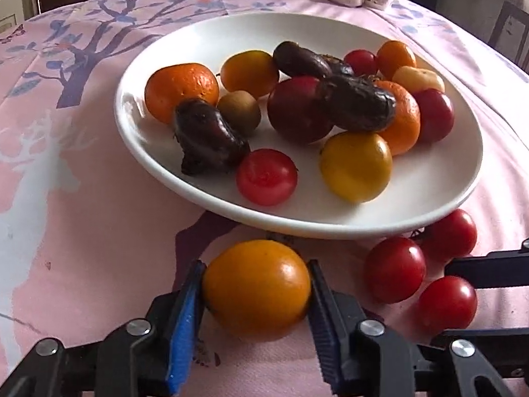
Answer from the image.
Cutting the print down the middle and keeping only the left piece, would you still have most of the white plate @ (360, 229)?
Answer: No.
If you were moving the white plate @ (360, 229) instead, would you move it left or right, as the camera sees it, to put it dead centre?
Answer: Left.
